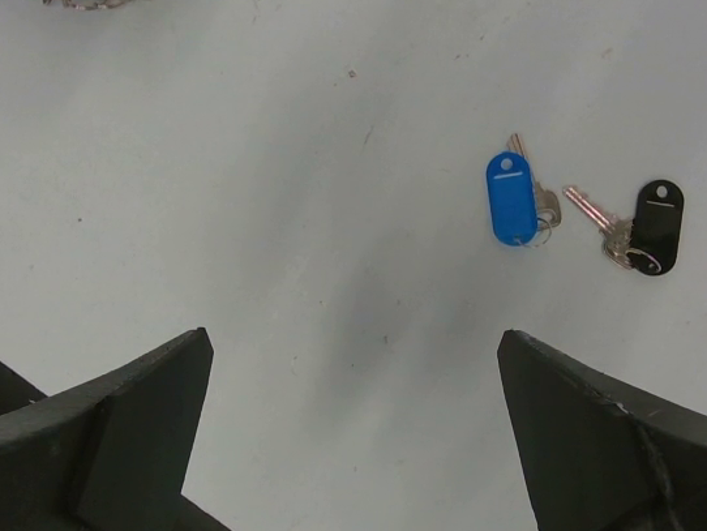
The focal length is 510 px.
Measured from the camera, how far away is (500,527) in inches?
9.97

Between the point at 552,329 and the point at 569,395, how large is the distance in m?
0.17

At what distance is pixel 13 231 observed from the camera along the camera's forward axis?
0.30 meters

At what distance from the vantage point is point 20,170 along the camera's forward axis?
304 mm

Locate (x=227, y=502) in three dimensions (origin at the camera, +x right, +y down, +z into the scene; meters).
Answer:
(-0.069, 0.130, 0.274)

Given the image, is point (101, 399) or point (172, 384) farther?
point (172, 384)

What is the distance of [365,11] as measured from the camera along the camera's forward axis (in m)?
0.28

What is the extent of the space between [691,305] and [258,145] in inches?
9.41

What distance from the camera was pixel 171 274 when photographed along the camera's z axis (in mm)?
287

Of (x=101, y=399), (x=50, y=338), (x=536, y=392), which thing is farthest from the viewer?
(x=50, y=338)

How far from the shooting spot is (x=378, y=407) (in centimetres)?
26.6

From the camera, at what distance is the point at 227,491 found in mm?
274

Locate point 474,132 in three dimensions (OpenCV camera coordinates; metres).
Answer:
(0.063, -0.070, 0.269)

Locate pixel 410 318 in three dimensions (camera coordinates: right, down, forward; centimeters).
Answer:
(3.0, 2.8, 26.7)

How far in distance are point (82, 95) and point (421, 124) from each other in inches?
7.82

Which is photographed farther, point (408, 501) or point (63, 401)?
point (408, 501)

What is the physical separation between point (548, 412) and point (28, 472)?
97mm

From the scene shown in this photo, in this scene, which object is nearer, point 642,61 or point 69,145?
point 642,61

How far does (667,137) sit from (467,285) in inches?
4.89

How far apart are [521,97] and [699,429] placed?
0.739 ft

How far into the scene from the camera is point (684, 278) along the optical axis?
25.0cm

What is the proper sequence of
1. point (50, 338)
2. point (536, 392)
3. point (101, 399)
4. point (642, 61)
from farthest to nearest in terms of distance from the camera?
1. point (50, 338)
2. point (642, 61)
3. point (536, 392)
4. point (101, 399)

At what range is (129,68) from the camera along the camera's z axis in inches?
11.75
